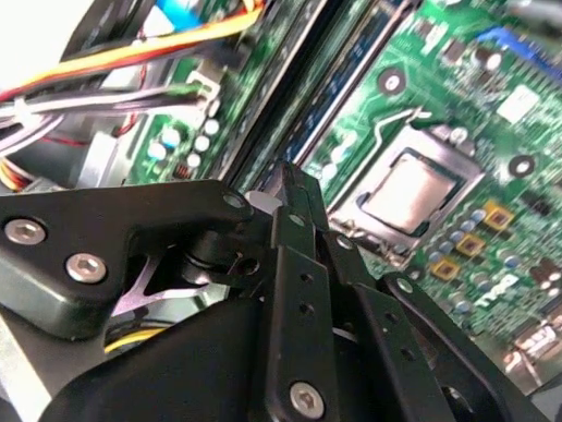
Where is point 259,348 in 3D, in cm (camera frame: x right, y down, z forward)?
(-0.4, 2.4, 7.5)

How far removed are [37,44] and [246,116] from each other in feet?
0.334

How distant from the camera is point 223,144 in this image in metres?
0.186

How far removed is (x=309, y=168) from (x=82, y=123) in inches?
4.42

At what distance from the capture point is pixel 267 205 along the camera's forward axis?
0.142 metres

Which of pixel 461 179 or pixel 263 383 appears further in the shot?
pixel 461 179

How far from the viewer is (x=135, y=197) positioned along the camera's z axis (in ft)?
0.323

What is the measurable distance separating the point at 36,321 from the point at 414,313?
0.089 m

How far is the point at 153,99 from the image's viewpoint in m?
0.143

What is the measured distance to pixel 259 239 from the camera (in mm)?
120

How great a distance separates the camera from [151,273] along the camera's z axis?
0.343 ft

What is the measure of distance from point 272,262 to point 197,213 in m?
0.024

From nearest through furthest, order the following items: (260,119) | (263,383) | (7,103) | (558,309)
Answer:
1. (263,383)
2. (7,103)
3. (260,119)
4. (558,309)

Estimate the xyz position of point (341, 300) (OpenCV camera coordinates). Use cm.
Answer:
(1.5, 2.2, 10.8)

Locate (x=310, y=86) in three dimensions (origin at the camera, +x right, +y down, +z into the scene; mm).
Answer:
(12, -51, 180)

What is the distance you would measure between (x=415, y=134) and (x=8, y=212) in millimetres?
159

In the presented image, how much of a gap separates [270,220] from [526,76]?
5.02 inches

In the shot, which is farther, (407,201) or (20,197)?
(407,201)

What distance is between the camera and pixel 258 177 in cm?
19.8

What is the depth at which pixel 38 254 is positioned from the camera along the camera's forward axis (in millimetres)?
70

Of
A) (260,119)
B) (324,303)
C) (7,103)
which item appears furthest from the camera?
(260,119)

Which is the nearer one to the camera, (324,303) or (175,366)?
(175,366)

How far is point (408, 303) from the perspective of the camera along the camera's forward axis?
116 mm
